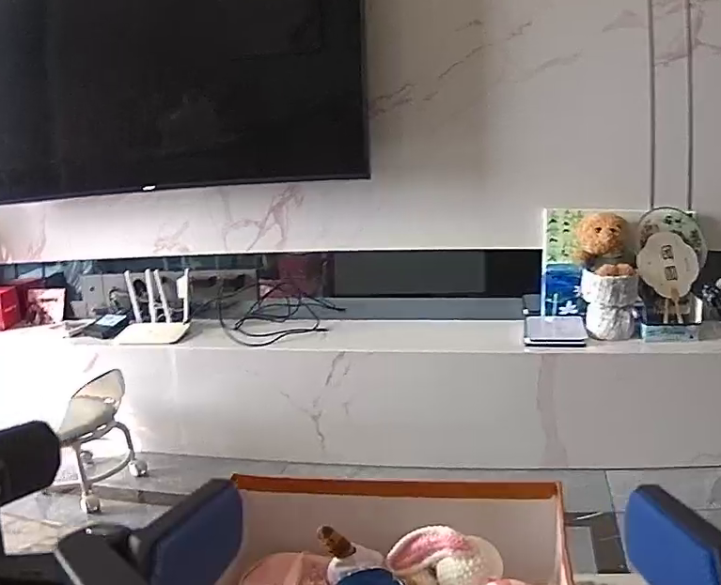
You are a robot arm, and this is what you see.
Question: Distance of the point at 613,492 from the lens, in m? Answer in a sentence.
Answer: The point at 613,492 lies at roughly 1.502 metres from the camera.

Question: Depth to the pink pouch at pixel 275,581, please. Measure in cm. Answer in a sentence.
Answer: Looking through the camera, the pink pouch at pixel 275,581 is about 57.8 centimetres away.

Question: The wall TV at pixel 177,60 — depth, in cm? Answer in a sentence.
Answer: The wall TV at pixel 177,60 lies at roughly 174.3 centimetres from the camera.

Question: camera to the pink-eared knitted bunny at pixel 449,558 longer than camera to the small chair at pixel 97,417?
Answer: Nope

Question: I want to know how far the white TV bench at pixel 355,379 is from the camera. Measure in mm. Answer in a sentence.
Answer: The range from the camera to the white TV bench at pixel 355,379 is 1685 millimetres.

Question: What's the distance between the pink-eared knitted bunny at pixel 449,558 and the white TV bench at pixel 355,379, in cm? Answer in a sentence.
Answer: Between the pink-eared knitted bunny at pixel 449,558 and the white TV bench at pixel 355,379, the distance is 117.8 centimetres.

